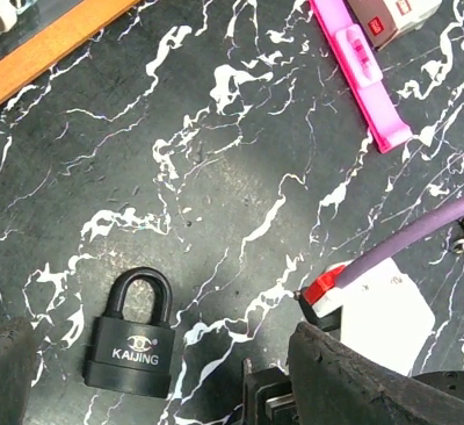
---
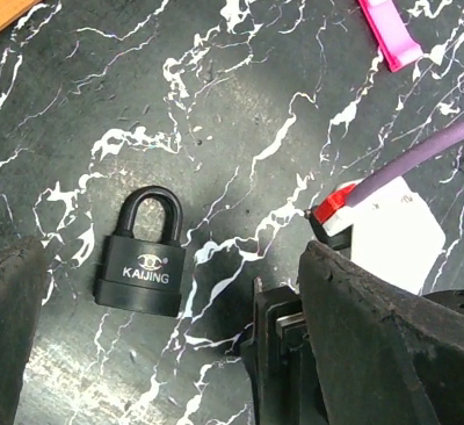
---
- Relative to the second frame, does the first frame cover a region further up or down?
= up
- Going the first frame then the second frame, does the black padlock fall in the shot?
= no
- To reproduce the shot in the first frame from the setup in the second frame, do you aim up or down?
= up
